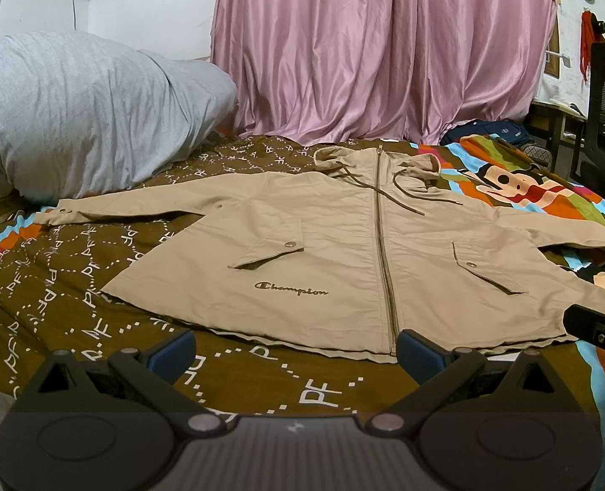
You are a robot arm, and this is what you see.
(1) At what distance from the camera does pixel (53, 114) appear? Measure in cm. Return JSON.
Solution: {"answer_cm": 47.2}
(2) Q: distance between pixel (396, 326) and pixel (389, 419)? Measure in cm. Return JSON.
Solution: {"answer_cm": 22.5}
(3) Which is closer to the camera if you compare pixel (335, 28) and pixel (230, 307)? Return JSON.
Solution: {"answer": "pixel (230, 307)"}
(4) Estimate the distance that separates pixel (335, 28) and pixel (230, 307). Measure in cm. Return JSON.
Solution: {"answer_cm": 120.5}
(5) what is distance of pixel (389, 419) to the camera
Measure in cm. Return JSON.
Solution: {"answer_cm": 5.9}
